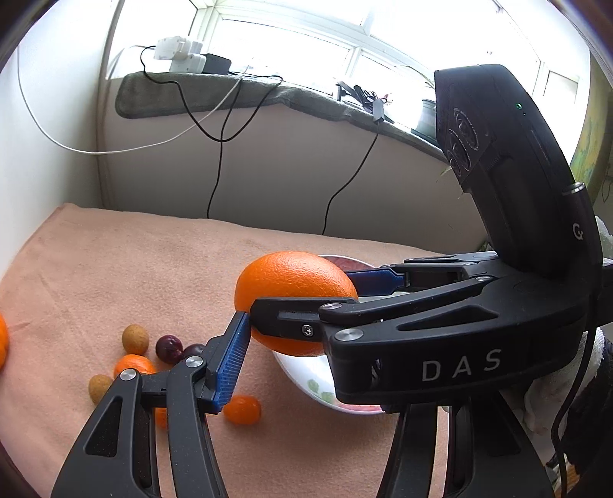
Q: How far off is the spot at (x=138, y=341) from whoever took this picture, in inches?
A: Roughly 5.7 in from the viewpoint.
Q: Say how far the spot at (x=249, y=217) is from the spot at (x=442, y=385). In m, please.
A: Roughly 0.452 m.
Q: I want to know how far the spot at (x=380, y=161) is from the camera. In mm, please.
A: Its depth is about 435 mm.
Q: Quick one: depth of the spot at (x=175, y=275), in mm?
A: Looks like 222 mm.
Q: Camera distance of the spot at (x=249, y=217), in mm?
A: 461 mm or so.
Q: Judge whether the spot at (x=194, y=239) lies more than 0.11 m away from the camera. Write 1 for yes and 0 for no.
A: 1
